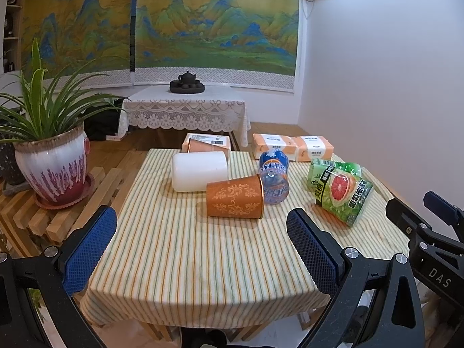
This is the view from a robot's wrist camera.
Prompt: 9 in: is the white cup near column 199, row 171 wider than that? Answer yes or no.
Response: No

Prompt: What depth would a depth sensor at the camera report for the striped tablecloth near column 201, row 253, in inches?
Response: 10.1 in

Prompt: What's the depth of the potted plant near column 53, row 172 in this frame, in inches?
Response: 11.3 in

